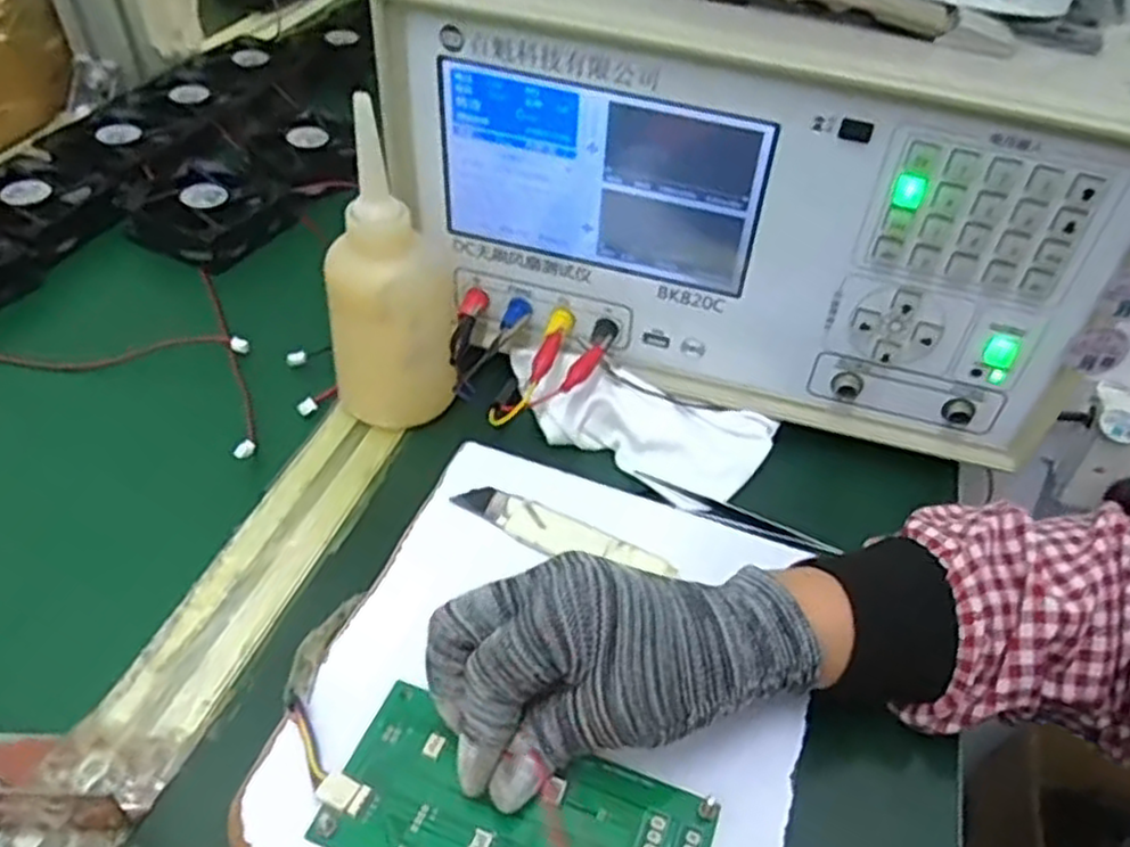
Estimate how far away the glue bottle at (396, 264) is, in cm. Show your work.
Endpoints: (362, 91), (403, 431)
Real span ~ 17.2 cm
Apparent span = sqrt((403 - 362)**2 + (431 - 91)**2) = 342 px
Focal length ~ 830 px
Distance = focal length * real span / apparent span = 830 * 17.2 / 342 = 41.7 cm
